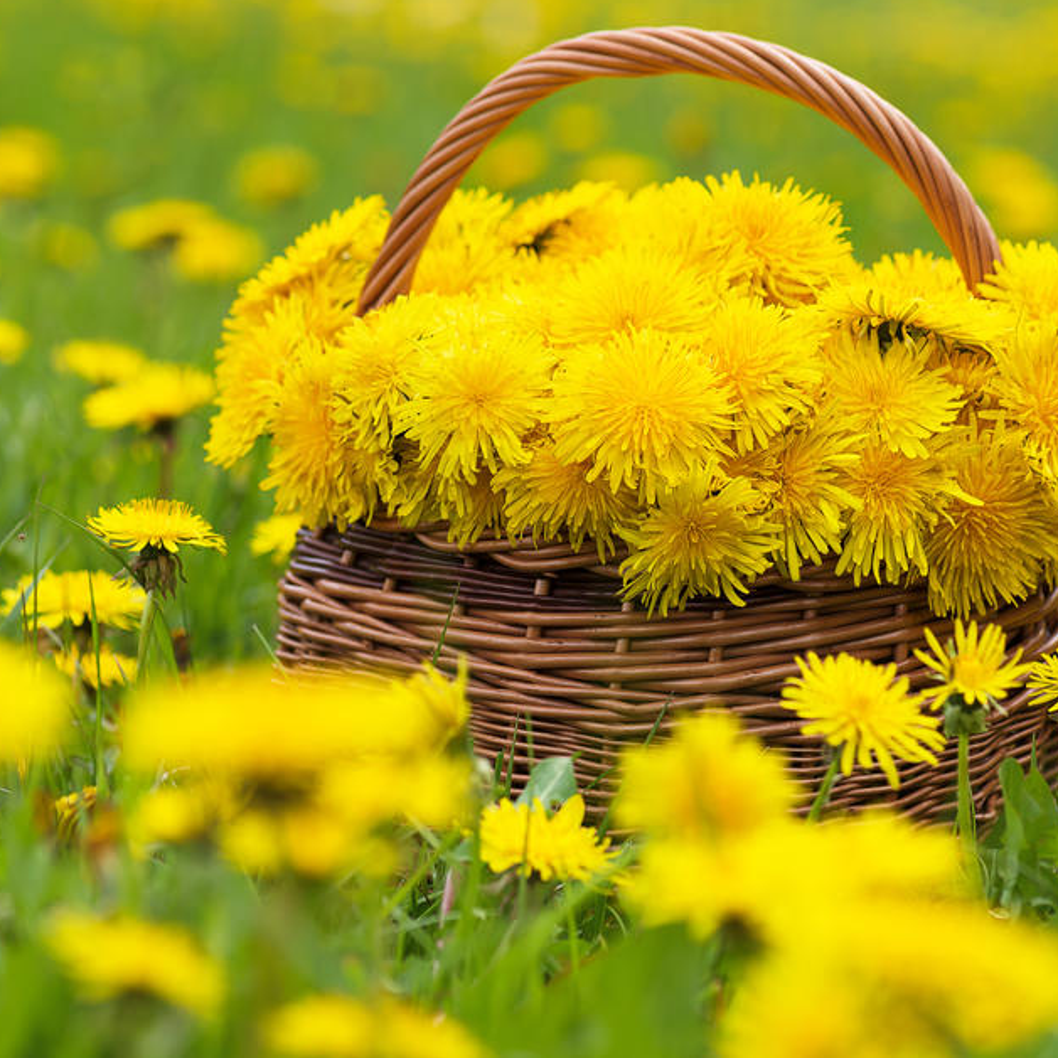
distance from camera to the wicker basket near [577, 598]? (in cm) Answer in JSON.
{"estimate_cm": 64.3}
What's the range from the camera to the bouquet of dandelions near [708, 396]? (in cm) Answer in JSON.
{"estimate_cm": 61.1}
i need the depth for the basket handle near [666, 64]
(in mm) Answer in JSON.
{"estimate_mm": 684}
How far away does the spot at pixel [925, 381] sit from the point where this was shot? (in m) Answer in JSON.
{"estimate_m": 0.628}
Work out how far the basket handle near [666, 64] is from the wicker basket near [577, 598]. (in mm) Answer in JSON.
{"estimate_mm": 147}
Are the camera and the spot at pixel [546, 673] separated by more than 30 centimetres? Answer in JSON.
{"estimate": true}
